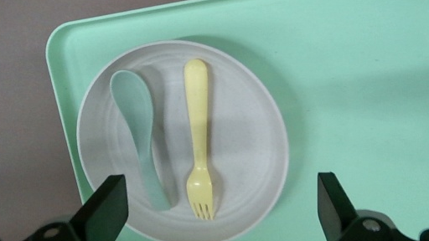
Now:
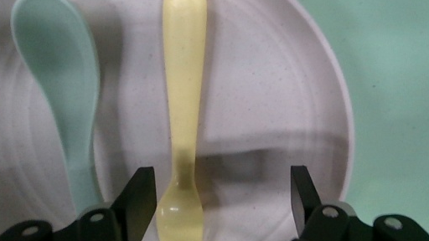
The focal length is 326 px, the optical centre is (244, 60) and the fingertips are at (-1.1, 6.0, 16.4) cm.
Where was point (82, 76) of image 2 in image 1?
[144, 111]
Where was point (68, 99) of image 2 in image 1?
[138, 124]
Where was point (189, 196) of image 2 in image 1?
[204, 176]
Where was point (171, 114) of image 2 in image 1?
[191, 130]
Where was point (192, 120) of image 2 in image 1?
[203, 133]
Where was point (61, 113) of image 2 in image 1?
[134, 131]
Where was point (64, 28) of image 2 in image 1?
[135, 87]
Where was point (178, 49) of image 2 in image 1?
[193, 95]
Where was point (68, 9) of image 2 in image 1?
[136, 78]
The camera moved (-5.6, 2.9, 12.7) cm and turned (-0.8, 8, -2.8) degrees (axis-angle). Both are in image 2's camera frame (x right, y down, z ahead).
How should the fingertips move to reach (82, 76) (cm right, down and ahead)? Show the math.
Match in image 1: (144, 111)
Lens distortion: small
With the camera's turn undone = (144, 111) rotated by (0.8, -8, 2.8) degrees = (89, 103)
Shift in y = 103 - 76 = 27 px
Pixels from centre = 103 - 60 = 43 px
Depth = (focal length * move down - pixels from centre * move ahead) / shift = (326 * 2.9 - 43 * 12.7) / 27 = (945.4 - 546.1) / 27 = 399.3 / 27 = 14.8 cm
Right of the camera = (x - centre x) * depth / focal length = (82 - 244) * 14.8 / 326 = -7.4 cm
Down from the camera = (y - centre y) * depth / focal length = (76 - 60) * 14.8 / 326 = 0.7 cm
From the fingertips = (right, down, depth) - fingertips = (-7.4, 0.7, 14.8) - (-1.1, 6.0, 16.4) = (-6.3, -5.3, -1.6) cm
Between the fingers? no
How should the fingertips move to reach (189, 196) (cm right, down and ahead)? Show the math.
Match in image 1: (204, 176)
Lens distortion: small
With the camera's turn undone = (204, 176) rotated by (0.8, -8, 2.8) degrees = (151, 171)
Shift in x = 151 - 189 = -38 px
Pixels from centre = 151 - 244 = -93 px
Depth = (focal length * move right - pixels from centre * move ahead) / shift = (326 * (-5.6) - (-93) * 12.7) / (-38) = (-1825.6 - (-1181.1)) / (-38) = -644.5 / (-38) = 17.0 cm
Right of the camera = (x - centre x) * depth / focal length = (189 - 244) * 17.0 / 326 = -2.9 cm
Down from the camera = (y - centre y) * depth / focal length = (196 - 60) * 17.0 / 326 = 7.1 cm
From the fingertips = (right, down, depth) - fingertips = (-2.9, 7.1, 17.0) - (-1.1, 6.0, 16.4) = (-1.8, 1.1, 0.6) cm
Between the fingers? maybe
